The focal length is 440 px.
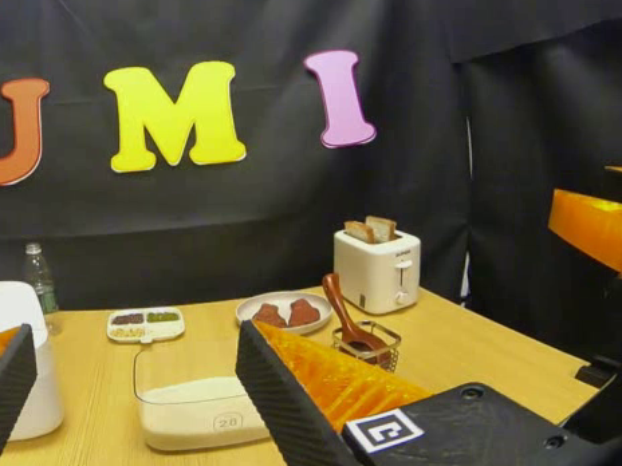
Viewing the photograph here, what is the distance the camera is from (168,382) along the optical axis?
59.4cm

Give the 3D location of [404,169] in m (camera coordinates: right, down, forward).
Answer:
(0.254, -0.176, 1.122)

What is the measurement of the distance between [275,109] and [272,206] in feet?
0.905

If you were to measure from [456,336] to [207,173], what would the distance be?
70.0cm

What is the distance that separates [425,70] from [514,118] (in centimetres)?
28.7

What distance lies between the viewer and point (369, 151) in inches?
43.74

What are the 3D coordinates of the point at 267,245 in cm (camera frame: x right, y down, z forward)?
(-10.7, 3.6, 107.6)

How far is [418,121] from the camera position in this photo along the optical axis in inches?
42.91

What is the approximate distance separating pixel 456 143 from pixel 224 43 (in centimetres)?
68.8

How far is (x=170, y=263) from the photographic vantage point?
1002 mm

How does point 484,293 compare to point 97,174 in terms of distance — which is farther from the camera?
point 484,293

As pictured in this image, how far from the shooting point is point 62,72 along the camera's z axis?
2.657 feet

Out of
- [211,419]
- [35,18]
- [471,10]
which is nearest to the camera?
[211,419]

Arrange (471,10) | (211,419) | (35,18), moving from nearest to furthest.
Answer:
(211,419)
(35,18)
(471,10)

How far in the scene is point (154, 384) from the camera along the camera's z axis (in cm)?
58.3

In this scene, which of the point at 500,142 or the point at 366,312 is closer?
the point at 366,312

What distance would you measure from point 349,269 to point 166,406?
0.527 m

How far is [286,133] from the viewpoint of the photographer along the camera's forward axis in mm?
1040

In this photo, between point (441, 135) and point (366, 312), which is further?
point (441, 135)

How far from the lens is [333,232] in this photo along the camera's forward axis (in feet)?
3.682

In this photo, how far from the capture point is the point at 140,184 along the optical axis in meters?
0.941

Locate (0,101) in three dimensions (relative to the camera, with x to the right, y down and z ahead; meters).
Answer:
(-0.714, -0.336, 0.760)

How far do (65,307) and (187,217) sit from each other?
0.399m
